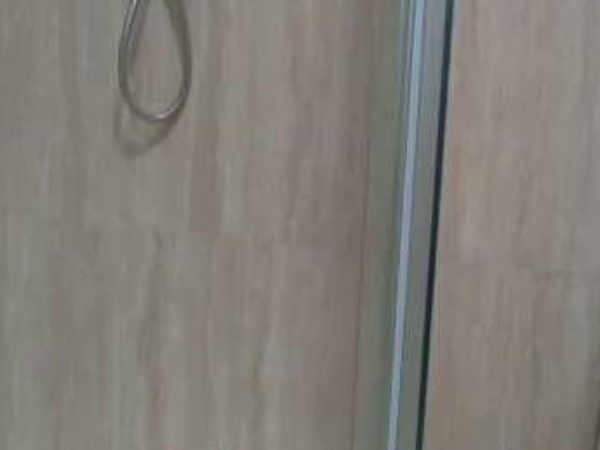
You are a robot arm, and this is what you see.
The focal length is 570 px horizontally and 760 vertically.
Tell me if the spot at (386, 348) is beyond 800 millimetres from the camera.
No.

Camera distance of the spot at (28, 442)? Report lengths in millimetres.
About 1072 millimetres.

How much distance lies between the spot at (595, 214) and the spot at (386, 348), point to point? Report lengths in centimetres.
About 58.9 centimetres.

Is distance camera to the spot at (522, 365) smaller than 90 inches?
Yes.

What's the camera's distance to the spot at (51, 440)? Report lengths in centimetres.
About 107.0 centimetres.

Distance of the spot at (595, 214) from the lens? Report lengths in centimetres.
About 98.5 centimetres.

